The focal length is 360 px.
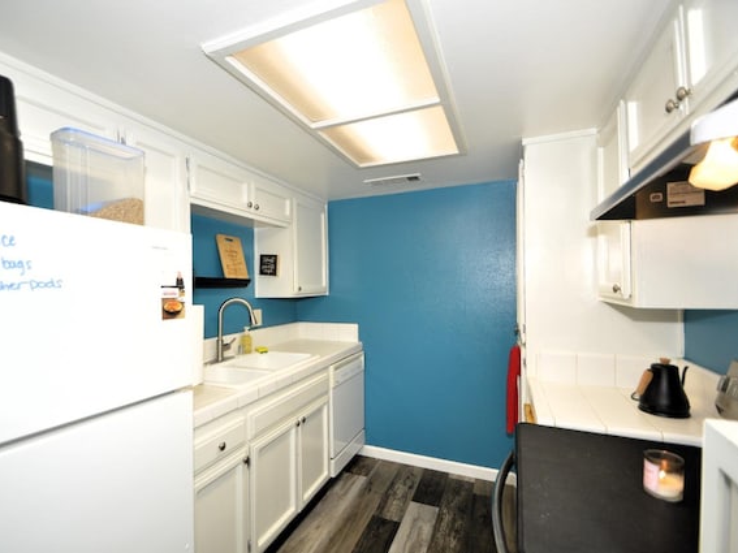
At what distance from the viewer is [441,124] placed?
1.68 metres

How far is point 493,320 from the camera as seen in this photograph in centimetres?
259

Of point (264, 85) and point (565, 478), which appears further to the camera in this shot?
point (264, 85)

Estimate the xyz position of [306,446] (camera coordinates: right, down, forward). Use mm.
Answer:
(-380, 1024, 2120)

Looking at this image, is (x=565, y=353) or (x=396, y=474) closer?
(x=565, y=353)

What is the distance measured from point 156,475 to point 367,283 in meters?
2.13

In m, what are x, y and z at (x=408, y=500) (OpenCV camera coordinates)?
(0.25, 1.46, 2.34)

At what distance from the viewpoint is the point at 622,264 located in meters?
1.43

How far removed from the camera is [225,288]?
7.78ft

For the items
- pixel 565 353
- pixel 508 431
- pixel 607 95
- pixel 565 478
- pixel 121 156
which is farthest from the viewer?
pixel 508 431

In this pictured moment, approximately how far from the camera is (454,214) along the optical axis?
8.87 feet

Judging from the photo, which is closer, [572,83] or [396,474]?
[572,83]

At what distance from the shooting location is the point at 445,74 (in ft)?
4.09

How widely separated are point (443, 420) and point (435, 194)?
1.72 metres

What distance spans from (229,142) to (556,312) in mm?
1853

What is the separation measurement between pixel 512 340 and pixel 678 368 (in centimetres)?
108

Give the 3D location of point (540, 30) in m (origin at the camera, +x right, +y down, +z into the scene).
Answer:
(0.49, -0.71, 1.05)

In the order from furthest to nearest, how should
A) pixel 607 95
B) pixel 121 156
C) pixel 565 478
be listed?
pixel 607 95
pixel 121 156
pixel 565 478

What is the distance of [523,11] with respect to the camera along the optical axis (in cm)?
98

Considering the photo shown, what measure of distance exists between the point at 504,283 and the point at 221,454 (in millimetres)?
2059

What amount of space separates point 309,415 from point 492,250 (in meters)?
1.68

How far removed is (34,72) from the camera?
1127 millimetres

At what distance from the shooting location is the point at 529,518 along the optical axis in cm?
81
